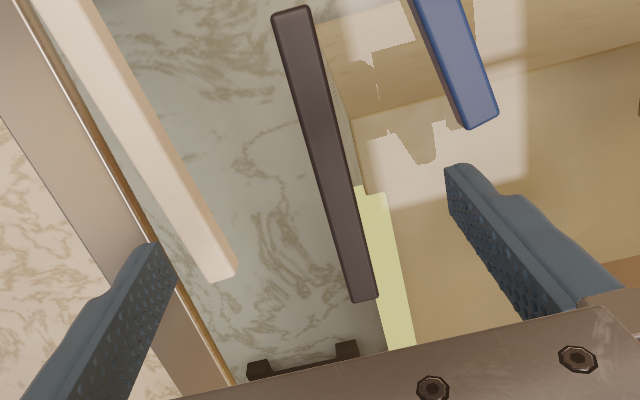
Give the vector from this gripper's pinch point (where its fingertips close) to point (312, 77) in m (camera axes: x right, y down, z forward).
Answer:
(0.004, -0.053, -0.015)

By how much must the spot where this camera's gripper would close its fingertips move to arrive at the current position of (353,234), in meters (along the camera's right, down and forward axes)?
(0.021, 0.005, 0.016)

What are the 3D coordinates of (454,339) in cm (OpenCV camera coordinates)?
(2.2, 2.3, 6.4)

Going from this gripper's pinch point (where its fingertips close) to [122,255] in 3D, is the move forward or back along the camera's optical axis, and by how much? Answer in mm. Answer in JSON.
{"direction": "forward", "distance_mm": 26}

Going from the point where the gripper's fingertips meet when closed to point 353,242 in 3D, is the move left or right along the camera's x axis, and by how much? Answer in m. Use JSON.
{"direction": "right", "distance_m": 0.021}

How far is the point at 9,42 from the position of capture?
0.137 m

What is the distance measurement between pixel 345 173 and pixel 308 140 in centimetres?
2.0

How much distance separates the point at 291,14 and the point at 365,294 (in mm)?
123

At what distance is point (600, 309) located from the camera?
0.062m

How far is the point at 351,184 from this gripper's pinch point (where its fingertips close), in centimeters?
2.6

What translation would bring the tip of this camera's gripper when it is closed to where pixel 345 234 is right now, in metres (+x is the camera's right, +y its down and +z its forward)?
(0.017, 0.005, 0.016)

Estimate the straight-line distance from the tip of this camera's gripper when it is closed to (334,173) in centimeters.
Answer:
2.4

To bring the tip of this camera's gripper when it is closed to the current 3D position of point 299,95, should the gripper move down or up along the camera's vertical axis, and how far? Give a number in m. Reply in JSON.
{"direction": "up", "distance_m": 0.047}

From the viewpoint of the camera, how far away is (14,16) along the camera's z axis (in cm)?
13.4

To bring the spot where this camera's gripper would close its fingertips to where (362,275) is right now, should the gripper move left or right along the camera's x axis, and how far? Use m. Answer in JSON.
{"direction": "right", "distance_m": 0.026}

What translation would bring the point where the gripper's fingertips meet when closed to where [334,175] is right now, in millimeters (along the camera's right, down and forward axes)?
(12, -20, 3)

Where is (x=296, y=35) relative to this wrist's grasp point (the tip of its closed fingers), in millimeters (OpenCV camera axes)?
(-1, -65, -21)

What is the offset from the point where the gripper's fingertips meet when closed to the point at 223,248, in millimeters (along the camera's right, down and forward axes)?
(-36, 11, 20)

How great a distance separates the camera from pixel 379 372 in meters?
0.063
